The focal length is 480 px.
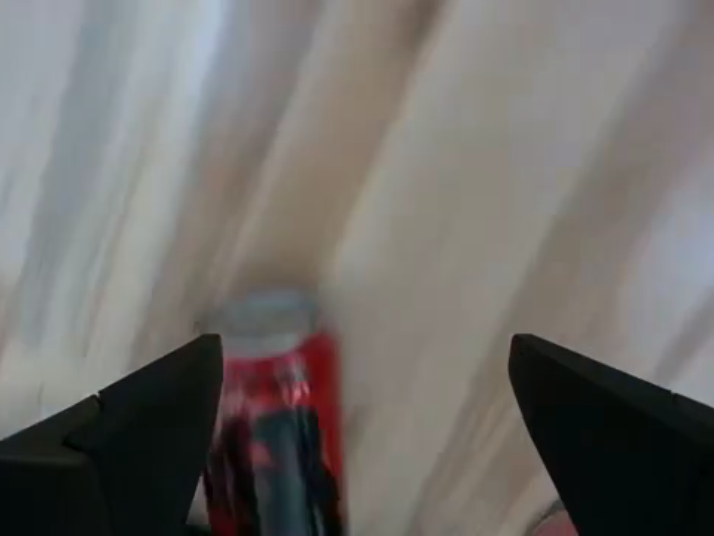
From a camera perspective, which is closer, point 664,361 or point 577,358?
point 577,358

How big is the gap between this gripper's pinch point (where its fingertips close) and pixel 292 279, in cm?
12.0

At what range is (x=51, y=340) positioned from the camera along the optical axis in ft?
0.733

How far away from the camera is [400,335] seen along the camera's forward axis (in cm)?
23.9

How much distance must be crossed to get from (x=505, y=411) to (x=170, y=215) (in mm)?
196

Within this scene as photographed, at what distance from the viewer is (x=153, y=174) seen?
0.202 metres

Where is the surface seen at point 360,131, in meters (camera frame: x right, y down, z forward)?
(0.001, -0.057, 0.204)

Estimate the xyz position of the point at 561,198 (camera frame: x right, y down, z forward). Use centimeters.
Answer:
(9.1, -3.1, 22.3)

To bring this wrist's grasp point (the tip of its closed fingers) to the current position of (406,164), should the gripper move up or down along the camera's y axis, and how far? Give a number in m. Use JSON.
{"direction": "up", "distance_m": 0.065}

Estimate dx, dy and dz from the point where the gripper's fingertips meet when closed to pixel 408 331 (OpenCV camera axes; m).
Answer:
(0.022, 0.011, 0.129)

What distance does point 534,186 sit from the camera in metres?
0.220

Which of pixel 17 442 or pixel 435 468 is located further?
pixel 435 468

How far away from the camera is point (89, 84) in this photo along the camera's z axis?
0.188 metres

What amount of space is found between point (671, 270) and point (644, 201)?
0.129 feet

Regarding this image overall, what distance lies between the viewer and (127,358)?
0.755 feet

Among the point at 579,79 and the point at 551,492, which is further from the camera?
the point at 551,492

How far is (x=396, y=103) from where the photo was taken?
0.662ft

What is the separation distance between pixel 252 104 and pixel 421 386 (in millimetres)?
158

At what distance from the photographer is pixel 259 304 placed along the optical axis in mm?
222

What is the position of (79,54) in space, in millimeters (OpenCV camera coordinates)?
(-111, -85, 184)

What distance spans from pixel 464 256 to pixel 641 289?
9.1 cm

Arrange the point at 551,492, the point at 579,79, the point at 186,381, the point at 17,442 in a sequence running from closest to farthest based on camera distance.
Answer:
the point at 17,442, the point at 186,381, the point at 579,79, the point at 551,492

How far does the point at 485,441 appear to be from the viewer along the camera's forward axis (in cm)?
26.6

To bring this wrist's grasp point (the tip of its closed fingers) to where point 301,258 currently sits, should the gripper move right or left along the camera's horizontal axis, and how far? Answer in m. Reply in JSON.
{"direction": "left", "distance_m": 0.028}

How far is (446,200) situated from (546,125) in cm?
5.1

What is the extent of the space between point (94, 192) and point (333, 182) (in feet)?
0.344

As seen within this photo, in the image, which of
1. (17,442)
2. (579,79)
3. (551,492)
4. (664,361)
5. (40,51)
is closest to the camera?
(17,442)
